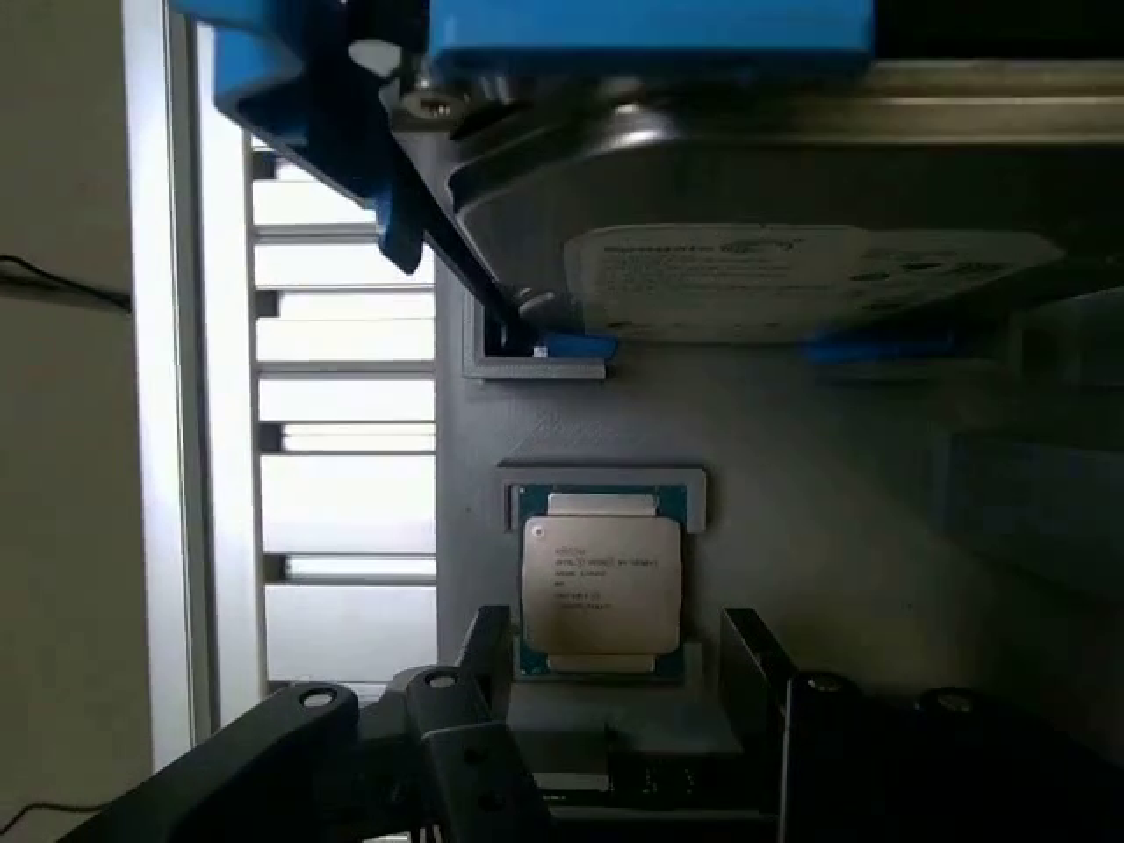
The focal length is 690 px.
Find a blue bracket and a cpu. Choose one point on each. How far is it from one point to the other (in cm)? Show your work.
Blue bracket: at (650, 34), depth ≈ 3.7 cm
Cpu: at (601, 587), depth ≈ 17.7 cm
Gap across the image ≈ 6.2 cm
Depth gap = 17.7 - 3.7 = 14.0 cm
Total distance = √(gap across the image² + depth gap²) = √(6.2² + 14.0²) = 15.3 cm
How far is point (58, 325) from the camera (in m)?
0.648
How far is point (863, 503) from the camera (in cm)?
18.9
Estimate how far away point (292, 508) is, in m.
0.202
